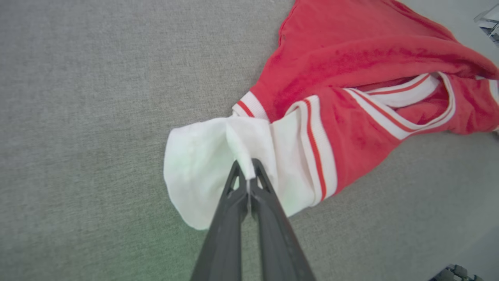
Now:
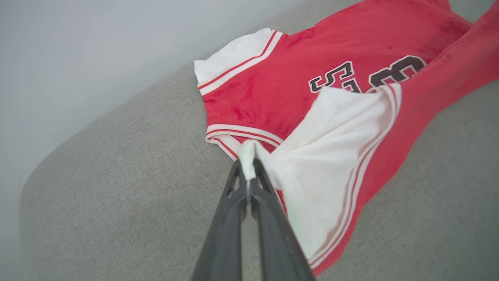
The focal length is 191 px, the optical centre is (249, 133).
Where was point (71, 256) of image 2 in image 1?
out of view
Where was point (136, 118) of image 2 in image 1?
out of view
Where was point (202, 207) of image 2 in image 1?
[102, 34]
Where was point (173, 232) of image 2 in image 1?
[42, 48]
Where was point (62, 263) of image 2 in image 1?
out of view
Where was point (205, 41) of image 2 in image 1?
out of view
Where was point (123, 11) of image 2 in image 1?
out of view
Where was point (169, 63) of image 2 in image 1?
out of view
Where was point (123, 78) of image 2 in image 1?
out of view
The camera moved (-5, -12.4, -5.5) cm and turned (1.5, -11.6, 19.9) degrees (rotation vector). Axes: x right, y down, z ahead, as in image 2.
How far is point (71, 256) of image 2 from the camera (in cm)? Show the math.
Same point in image 1: out of view, so can't triangulate
Depth by eye ≈ 23.4 cm
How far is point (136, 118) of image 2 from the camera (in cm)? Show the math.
Same point in image 1: out of view, so can't triangulate
Depth by eye ≈ 32.9 cm
